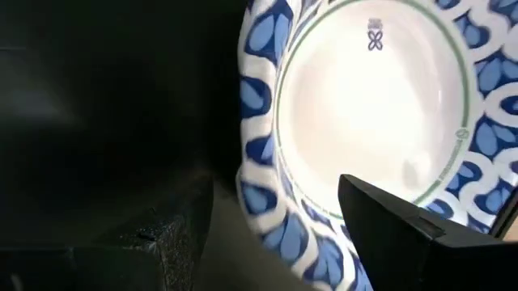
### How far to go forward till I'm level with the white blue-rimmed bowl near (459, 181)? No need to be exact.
Still 5 centimetres.

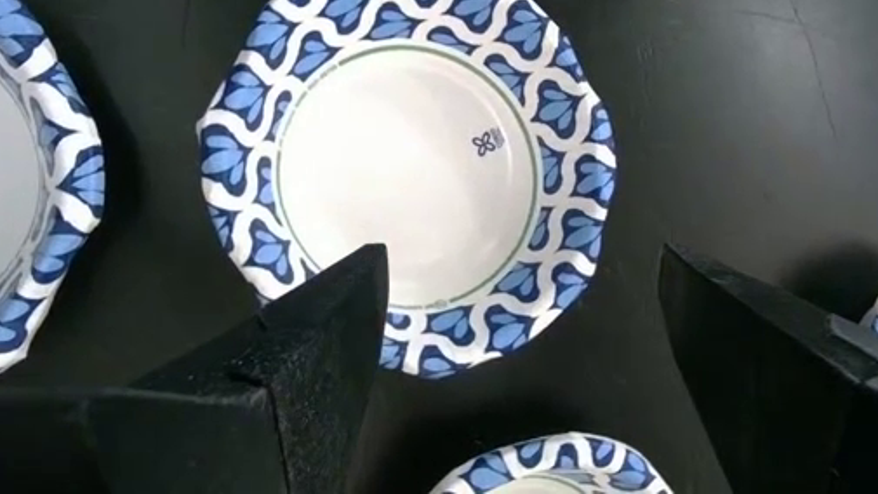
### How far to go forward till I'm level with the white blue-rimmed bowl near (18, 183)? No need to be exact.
Still 12 centimetres.

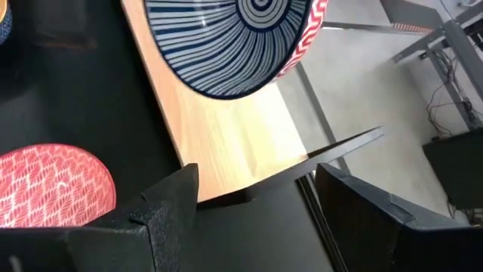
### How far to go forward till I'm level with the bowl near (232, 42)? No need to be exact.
Still 9 centimetres.

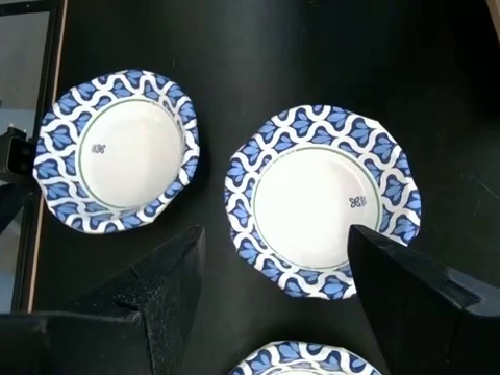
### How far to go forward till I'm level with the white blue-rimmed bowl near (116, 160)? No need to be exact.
Still 29 centimetres.

